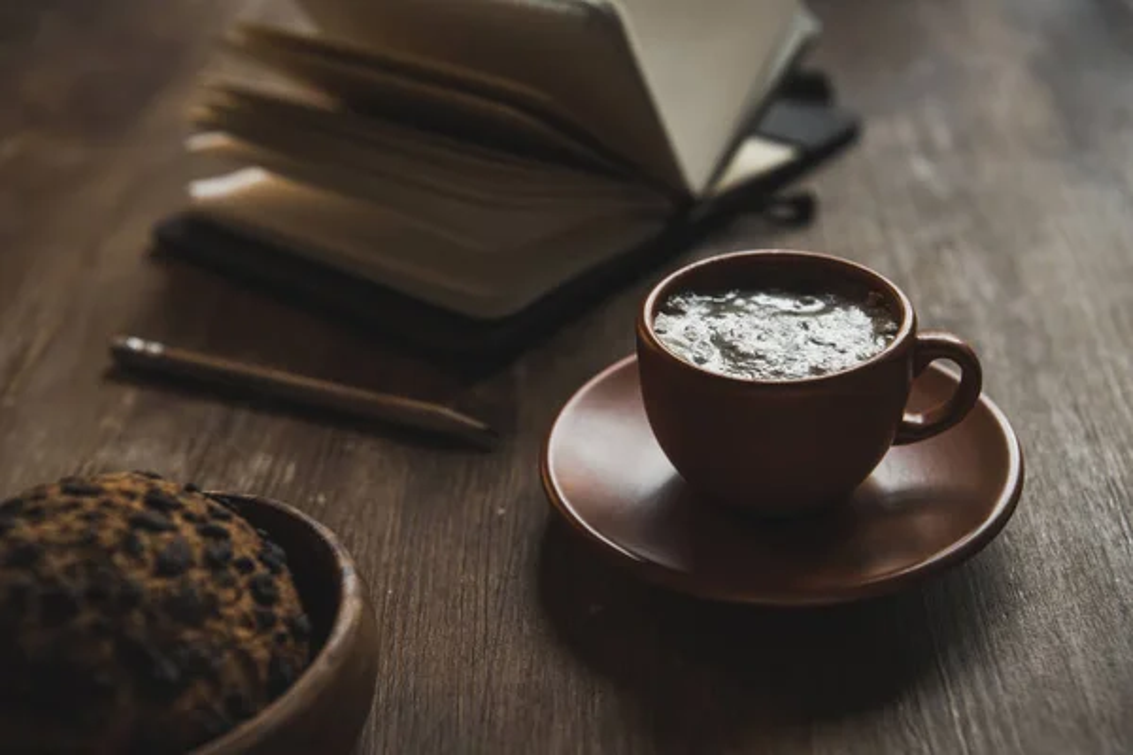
Question: What's the grasp width for the brown ceramic coffee cup, in centimeters?
Answer: 7.5

Question: Let's figure out how wide the coffee cup handle is. [centimeters]
Answer: 2.1

Question: Do you think the brown ceramic coffee cup or the black notebook cover is closer to the camera?
Answer: brown ceramic coffee cup

